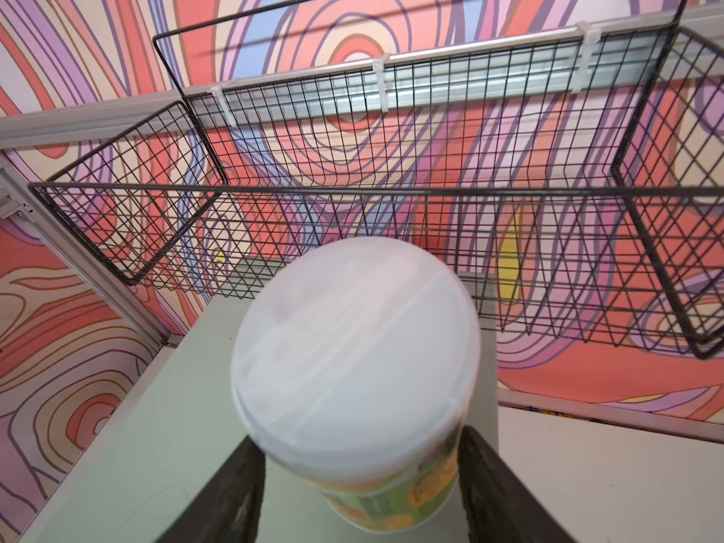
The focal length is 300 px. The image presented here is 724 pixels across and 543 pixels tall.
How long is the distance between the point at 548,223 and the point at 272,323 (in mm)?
333

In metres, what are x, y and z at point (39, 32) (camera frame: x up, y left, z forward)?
(0.247, 0.355, 0.326)

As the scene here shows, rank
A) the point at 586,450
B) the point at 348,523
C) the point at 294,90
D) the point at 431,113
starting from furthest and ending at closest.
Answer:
the point at 586,450 > the point at 431,113 > the point at 294,90 > the point at 348,523

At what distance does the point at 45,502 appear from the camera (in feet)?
1.82

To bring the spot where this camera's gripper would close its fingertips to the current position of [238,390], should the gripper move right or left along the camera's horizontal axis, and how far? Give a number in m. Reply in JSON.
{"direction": "left", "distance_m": 0.028}

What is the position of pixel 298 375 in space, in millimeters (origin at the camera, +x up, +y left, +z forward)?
(-23, 15, 72)

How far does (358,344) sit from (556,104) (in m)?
0.28

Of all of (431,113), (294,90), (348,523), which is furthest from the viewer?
(431,113)

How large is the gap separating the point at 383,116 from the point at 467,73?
9.9 cm

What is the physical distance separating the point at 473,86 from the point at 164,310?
723 millimetres

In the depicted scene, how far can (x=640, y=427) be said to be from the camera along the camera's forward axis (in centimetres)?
44.7

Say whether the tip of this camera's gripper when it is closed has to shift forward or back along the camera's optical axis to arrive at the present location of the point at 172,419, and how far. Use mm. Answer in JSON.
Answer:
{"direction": "forward", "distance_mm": 83}

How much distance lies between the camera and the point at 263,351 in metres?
0.08

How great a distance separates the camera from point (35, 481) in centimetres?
53.8

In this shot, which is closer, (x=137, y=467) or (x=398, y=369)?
(x=398, y=369)

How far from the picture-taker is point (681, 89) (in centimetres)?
22.9

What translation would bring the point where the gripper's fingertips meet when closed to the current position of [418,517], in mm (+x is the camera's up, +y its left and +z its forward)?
(-38, -25, 23)

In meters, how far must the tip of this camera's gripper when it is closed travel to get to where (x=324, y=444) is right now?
0.04

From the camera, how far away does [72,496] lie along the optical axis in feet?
0.52

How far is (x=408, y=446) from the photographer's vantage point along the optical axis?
0.211 ft

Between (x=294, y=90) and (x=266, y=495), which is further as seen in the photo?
(x=294, y=90)

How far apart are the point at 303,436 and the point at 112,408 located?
842mm

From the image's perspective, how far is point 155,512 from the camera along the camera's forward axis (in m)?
0.15

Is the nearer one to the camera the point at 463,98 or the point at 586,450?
the point at 463,98

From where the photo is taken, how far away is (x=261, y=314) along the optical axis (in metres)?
0.09

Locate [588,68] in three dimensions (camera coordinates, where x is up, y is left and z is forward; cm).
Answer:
(12.2, -14.5, 19.7)

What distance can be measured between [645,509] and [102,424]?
943 millimetres
